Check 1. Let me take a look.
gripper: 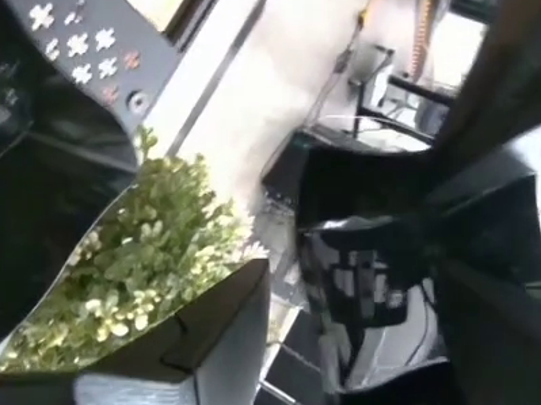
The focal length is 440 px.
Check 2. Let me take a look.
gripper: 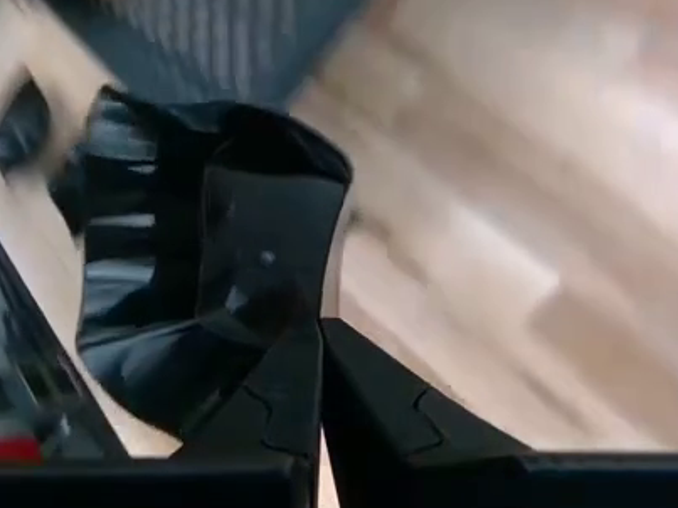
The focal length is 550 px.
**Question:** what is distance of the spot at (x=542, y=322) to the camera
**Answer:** approx. 12.4 in

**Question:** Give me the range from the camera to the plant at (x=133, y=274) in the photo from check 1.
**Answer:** approx. 8.9 in

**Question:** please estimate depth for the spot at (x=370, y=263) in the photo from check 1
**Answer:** approx. 4.5 in

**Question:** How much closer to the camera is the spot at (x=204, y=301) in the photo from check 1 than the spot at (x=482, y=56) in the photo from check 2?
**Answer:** 10.4 in

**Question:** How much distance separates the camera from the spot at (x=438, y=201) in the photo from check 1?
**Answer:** approx. 4.5 in

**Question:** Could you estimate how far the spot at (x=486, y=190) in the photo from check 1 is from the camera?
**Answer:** approx. 4.4 in

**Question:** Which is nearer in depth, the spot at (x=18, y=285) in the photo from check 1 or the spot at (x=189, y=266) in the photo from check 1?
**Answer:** the spot at (x=18, y=285) in the photo from check 1

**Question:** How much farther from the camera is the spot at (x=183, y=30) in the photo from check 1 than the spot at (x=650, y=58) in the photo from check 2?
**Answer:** 3.8 in

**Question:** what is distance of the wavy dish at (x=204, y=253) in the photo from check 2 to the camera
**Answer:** approx. 5.3 in

